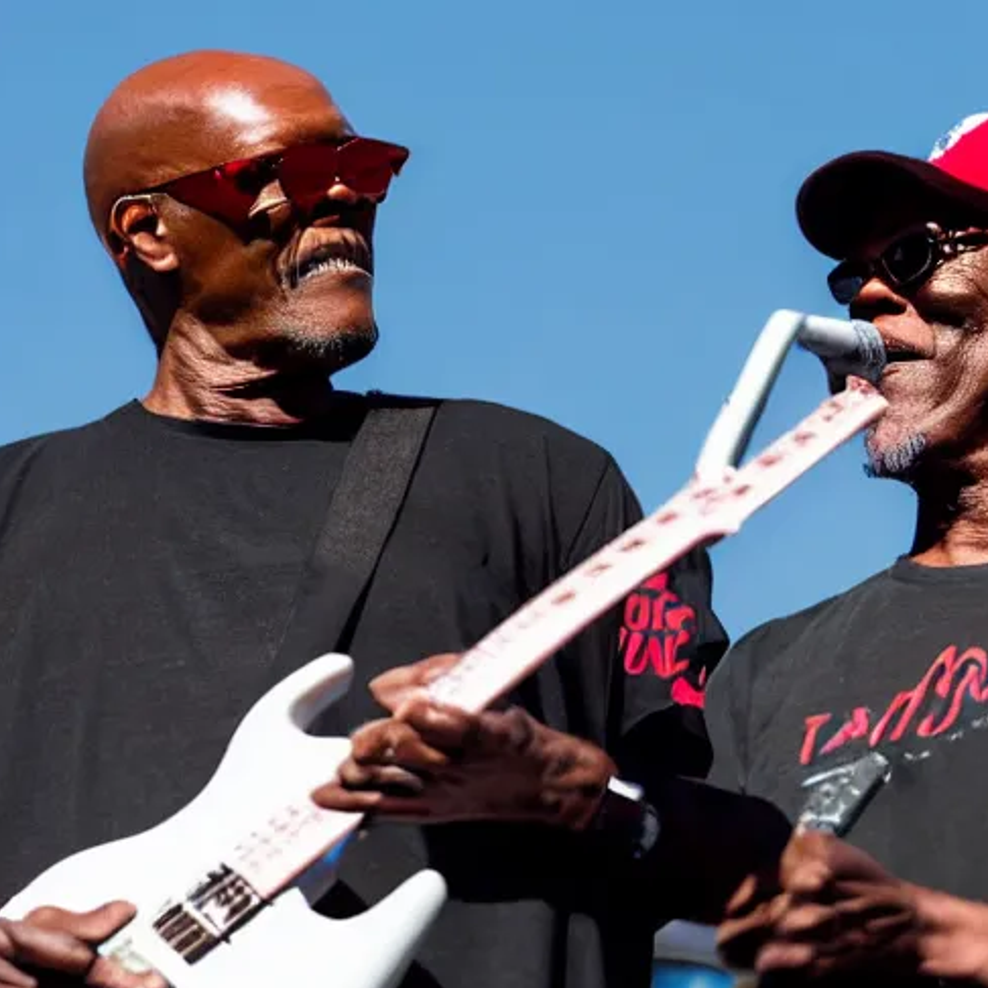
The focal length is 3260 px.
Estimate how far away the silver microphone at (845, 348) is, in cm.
525.8
